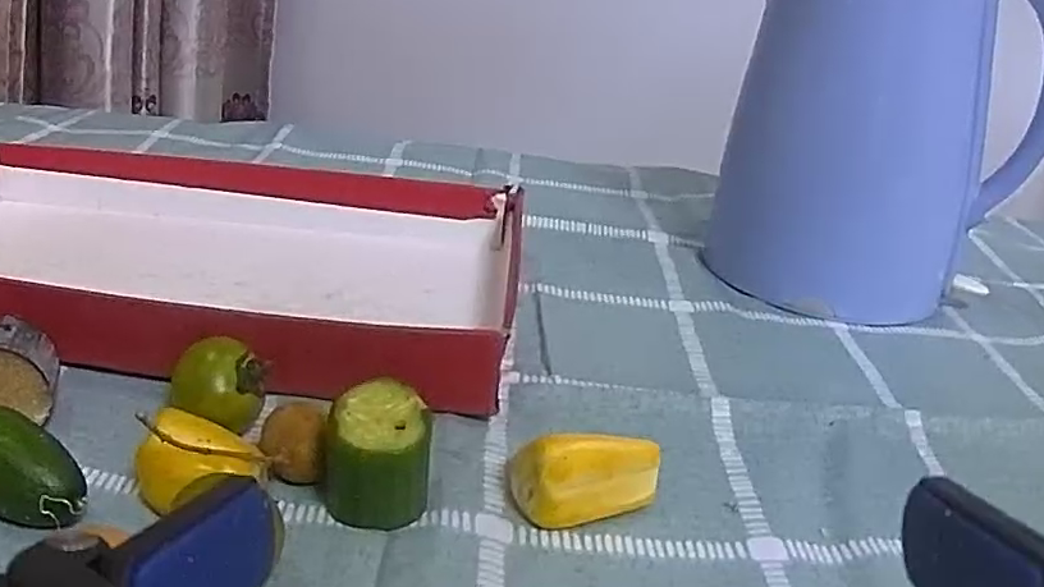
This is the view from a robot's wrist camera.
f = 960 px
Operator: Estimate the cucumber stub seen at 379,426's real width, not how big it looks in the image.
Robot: 3.2cm.
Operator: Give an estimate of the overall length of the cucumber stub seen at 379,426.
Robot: 4.7cm.
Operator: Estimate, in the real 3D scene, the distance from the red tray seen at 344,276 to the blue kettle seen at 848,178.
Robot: 26.9cm.
